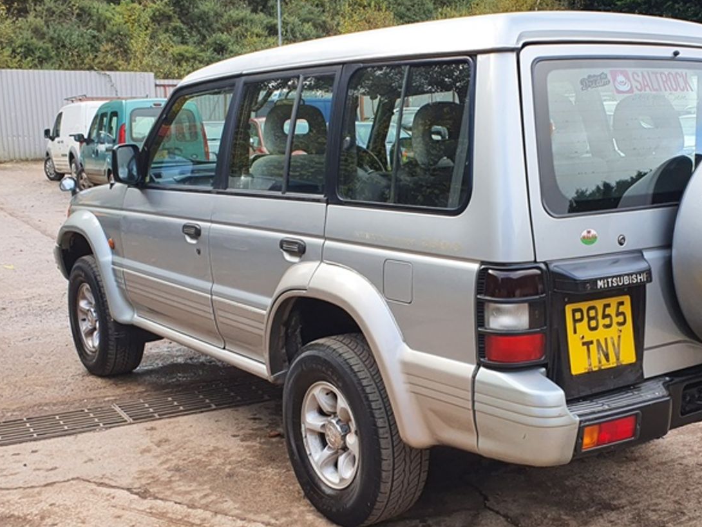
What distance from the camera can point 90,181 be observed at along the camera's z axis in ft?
55.3

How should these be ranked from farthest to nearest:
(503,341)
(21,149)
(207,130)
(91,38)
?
(91,38), (21,149), (207,130), (503,341)

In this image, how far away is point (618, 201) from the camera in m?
3.08

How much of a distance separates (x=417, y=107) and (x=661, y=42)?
40.4 inches

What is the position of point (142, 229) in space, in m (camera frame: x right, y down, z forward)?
(-1.23, -0.20, 5.21)

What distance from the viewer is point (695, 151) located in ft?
11.0

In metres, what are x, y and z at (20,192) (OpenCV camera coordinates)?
(-7.01, -1.48, 18.89)

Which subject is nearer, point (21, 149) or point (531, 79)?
point (531, 79)

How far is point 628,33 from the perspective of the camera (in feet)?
10.7

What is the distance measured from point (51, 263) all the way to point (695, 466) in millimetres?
8172

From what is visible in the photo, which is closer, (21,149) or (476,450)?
(476,450)

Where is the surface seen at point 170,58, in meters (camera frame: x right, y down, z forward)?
(-7.32, -8.36, 35.98)

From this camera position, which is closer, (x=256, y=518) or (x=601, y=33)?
(x=601, y=33)

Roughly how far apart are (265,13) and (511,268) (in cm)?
4235

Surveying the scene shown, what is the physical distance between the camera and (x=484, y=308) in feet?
9.35

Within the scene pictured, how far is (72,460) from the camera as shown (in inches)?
177

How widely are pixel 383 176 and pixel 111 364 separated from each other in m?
3.10

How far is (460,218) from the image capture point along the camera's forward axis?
2.99m

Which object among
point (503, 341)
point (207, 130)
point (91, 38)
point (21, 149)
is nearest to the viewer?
point (503, 341)

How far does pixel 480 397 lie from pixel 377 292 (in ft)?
2.18

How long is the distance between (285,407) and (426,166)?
131 centimetres

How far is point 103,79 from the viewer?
30047mm

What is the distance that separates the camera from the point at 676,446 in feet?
14.5
